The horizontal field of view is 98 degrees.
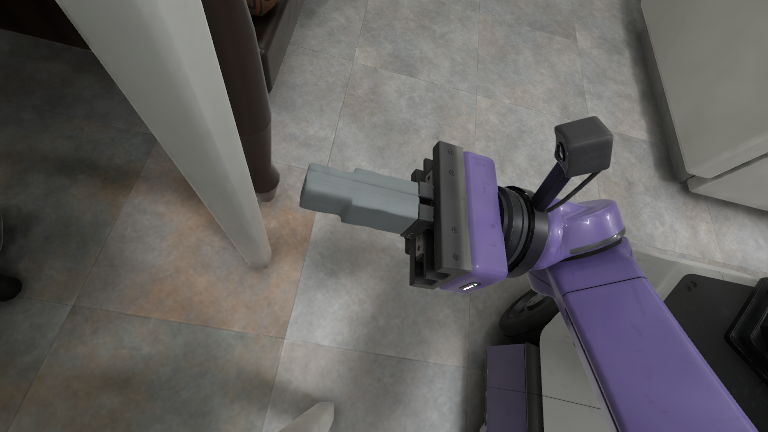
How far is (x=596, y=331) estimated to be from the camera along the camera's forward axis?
7.47 inches

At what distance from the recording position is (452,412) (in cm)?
53.9

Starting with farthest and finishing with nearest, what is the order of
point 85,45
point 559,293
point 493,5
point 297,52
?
1. point 493,5
2. point 297,52
3. point 85,45
4. point 559,293

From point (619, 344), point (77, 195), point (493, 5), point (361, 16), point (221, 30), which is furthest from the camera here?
point (493, 5)

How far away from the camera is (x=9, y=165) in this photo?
54.8 cm

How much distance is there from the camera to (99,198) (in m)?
0.56

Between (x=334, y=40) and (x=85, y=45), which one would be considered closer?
(x=85, y=45)

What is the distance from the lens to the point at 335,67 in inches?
30.19

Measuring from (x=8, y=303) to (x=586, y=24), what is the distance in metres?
1.46

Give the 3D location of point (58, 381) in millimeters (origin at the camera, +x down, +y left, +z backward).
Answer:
(223, 439, -456)

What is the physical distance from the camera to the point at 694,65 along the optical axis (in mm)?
789

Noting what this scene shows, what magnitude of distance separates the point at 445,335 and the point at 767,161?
2.444 feet

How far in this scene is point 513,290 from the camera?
64.2cm

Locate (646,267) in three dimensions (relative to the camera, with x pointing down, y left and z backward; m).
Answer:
(0.068, -0.347, -0.448)

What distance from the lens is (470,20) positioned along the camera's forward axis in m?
0.93

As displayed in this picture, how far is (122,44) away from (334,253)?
46.7 cm

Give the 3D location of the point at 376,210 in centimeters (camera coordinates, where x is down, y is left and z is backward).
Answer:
(-0.3, 0.5, -21.2)

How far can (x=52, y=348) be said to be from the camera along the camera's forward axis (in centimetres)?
46.8

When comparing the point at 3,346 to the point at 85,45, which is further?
the point at 3,346

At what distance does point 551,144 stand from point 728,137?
322mm

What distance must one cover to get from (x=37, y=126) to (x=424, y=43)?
0.80 m

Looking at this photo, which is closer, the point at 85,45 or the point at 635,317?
the point at 635,317

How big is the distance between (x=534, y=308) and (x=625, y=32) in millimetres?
1030
